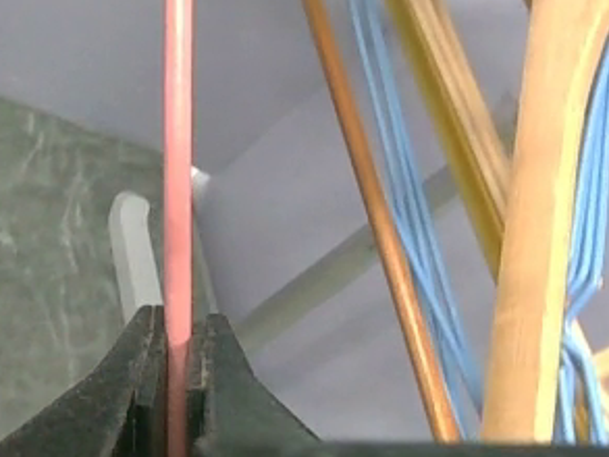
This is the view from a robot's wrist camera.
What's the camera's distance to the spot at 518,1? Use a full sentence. The estimated depth of the spot at 518,1 from the camera is 63.5 centimetres.
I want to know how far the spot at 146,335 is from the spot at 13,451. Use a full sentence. The distance separating the spot at 146,335 and the spot at 13,451 is roughly 4.5 centimetres.
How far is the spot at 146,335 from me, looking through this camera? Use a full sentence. The estimated depth of the spot at 146,335 from the camera is 12.4 centimetres.
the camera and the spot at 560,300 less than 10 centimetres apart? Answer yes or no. no
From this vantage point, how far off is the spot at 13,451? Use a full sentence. From the viewpoint of this photo, the spot at 13,451 is 8.0 centimetres away.
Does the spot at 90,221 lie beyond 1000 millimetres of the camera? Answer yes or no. no
